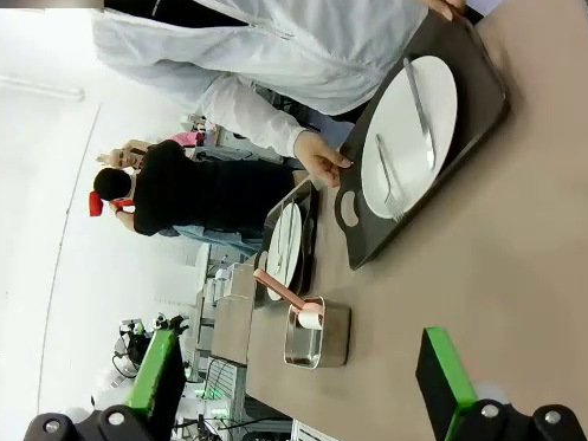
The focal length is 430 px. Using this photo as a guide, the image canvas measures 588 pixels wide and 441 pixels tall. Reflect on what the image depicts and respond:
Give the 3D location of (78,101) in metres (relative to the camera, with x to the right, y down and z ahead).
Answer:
(-2.760, -1.525, 4.885)

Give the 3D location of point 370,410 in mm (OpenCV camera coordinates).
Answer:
(112, 282, 587)

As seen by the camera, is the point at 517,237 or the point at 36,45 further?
the point at 36,45

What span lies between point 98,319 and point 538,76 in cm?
495.6

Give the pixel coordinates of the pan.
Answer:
(315, 337)

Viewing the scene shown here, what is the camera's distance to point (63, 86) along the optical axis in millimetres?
4714

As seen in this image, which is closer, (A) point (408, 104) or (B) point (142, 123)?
(A) point (408, 104)

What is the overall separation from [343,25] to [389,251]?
1.271 feet

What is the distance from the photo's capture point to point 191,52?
73.5 cm

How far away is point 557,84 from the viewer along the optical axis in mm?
375

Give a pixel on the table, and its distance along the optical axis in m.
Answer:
(546, 241), 0.365 m

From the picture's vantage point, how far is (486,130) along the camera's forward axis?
455mm

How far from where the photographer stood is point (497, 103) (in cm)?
44.1

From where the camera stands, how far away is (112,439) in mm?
88

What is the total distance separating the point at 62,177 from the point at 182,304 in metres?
2.118

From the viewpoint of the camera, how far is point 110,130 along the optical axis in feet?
17.187

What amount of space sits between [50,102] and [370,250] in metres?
5.426

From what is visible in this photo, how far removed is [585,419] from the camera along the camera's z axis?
272mm

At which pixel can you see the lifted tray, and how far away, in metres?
[486, 99], 0.464 metres

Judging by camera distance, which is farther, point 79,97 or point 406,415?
point 79,97
